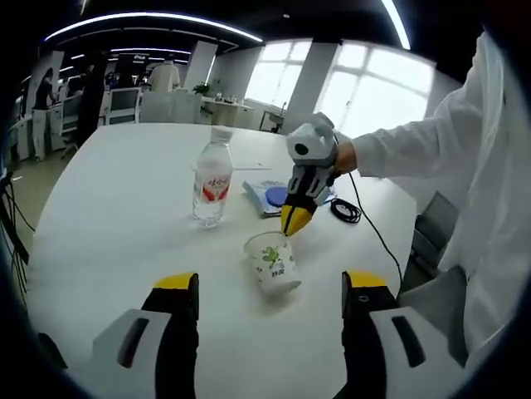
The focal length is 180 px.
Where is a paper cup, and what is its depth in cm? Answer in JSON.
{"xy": [268, 249], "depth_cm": 22.8}
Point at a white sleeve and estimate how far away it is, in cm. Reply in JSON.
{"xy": [390, 158], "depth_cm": 26.5}
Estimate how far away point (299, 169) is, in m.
0.31
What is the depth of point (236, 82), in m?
4.34
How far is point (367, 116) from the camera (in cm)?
211.2
